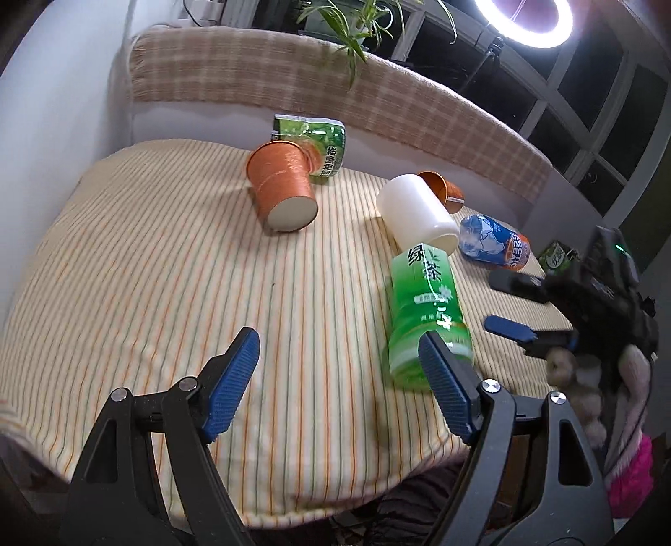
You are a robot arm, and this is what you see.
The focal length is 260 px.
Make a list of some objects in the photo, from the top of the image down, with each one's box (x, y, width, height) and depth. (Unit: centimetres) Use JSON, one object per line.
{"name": "green tea package", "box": [271, 114, 75, 63], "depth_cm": 29.7}
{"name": "orange paper cup", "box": [246, 141, 72, 91], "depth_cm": 23.8}
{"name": "orange paper cup", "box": [418, 171, 29, 35], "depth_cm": 35.1}
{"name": "white plastic container", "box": [376, 174, 83, 81], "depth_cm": 26.7}
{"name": "blue labeled plastic bottle", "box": [459, 215, 72, 56], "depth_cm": 31.1}
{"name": "green tea bottle", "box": [388, 244, 85, 146], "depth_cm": 18.8}

